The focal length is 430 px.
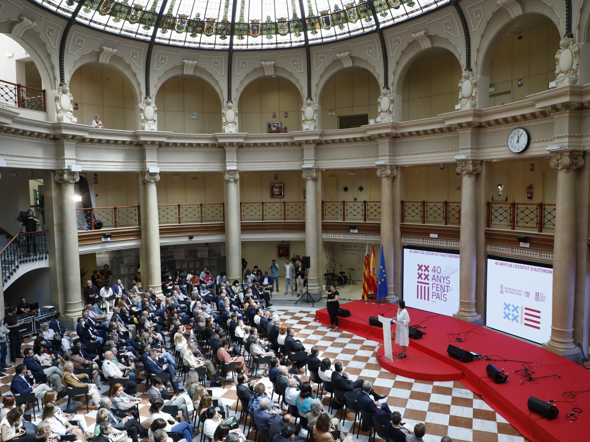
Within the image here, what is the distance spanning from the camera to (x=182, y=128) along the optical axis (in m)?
21.1

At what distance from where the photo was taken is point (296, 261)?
21.5m

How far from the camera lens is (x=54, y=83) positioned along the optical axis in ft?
51.0

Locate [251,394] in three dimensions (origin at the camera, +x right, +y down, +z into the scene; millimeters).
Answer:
(-915, 3610, 8972)

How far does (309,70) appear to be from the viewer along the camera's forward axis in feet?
62.7

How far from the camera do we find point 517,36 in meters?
15.1

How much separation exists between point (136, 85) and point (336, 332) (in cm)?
1312

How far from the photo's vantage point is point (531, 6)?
1293 cm

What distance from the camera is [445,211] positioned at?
16.8 meters

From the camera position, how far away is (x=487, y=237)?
15171 mm

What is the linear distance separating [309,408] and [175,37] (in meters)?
16.0

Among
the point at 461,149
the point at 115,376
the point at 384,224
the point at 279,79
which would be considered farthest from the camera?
the point at 279,79

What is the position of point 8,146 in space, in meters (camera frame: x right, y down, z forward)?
(-9.21, -2.40, 13.83)

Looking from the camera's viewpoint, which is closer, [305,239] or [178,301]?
[178,301]

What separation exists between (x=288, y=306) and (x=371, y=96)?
10.5m

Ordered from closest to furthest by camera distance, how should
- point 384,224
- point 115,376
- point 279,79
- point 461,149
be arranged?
point 115,376, point 461,149, point 384,224, point 279,79

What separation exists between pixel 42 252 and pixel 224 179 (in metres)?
7.99

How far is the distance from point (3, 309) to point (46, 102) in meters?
7.38

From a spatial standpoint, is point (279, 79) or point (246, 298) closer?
point (246, 298)

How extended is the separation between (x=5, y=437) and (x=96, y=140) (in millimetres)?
11948

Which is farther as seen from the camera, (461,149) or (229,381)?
(461,149)

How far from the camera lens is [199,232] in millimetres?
20448

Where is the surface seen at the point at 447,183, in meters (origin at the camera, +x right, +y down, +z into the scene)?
(6.55, -1.62, 18.61)
